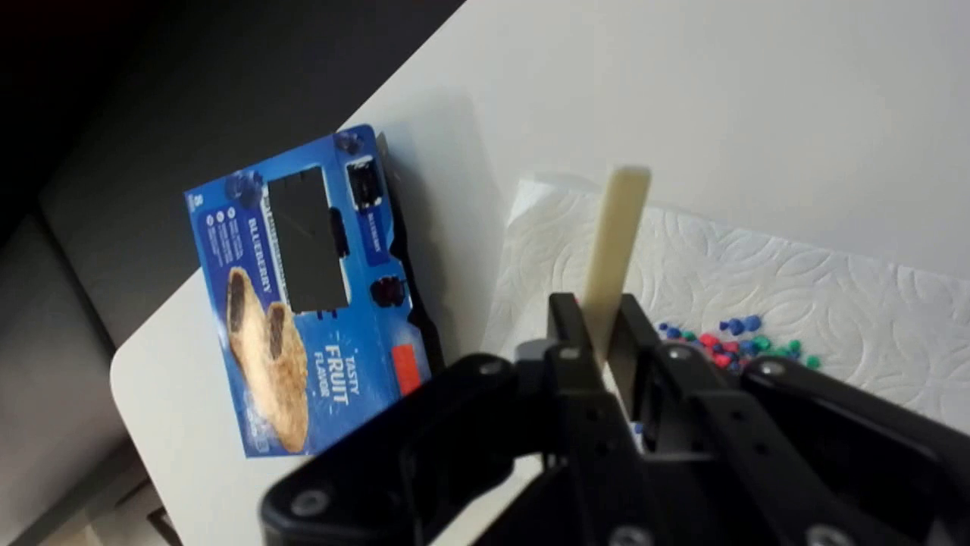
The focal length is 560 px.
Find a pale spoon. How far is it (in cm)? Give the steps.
Location: (614, 234)
Opposite edges: (589, 259), (627, 269)
Size in pixels = sqrt((627 - 589)^2 + (269 - 259)^2) = 39 px
Real size ≈ 1.1 cm
Distance = focal length * real size / size in pixels = 560 * 1.1 / 39 = 15.8 cm
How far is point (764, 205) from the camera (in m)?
0.274
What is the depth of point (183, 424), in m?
0.493
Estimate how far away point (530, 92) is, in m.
0.319
